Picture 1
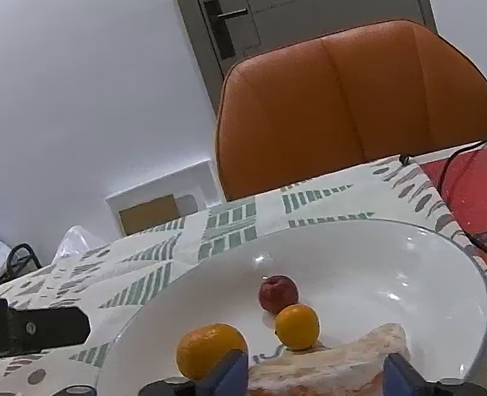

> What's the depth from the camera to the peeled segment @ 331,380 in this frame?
Somewhere near 18.4 centimeters.
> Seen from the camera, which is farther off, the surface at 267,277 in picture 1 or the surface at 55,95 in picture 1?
That's the surface at 55,95 in picture 1.
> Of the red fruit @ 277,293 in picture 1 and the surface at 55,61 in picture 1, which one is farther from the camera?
The farther one is the surface at 55,61 in picture 1.
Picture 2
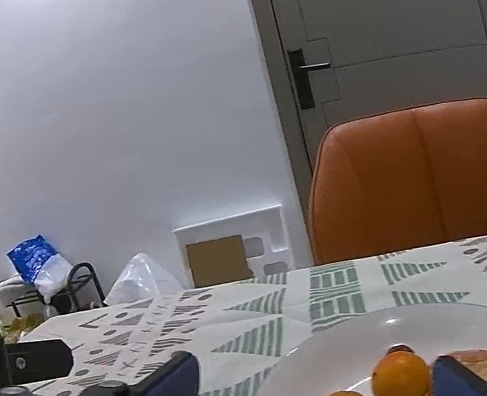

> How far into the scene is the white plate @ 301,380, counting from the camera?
It's roughly 30.7 centimeters from the lens.
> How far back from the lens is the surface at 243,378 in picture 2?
Around 37.0 centimeters.
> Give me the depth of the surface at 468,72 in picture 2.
I'd estimate 154.1 centimeters.
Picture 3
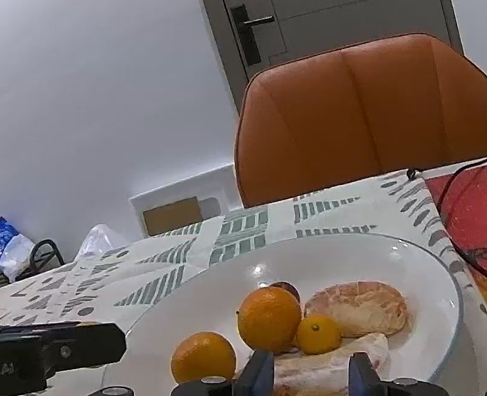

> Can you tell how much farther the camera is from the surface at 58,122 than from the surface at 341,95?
105.7 centimeters.
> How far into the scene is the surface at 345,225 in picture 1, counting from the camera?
It's 29.2 centimeters away.
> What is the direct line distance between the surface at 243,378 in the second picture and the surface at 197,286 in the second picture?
Around 151.9 centimeters, point to point.
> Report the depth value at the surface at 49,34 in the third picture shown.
Maybe 171.3 centimeters.
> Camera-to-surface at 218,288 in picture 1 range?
The surface at 218,288 in picture 1 sits about 29.9 centimeters away.
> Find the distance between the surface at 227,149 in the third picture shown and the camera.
Roughly 177.7 centimeters from the viewpoint.
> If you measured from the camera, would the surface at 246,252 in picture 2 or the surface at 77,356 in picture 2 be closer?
The surface at 77,356 in picture 2 sits closer.
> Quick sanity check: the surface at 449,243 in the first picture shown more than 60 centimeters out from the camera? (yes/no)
No
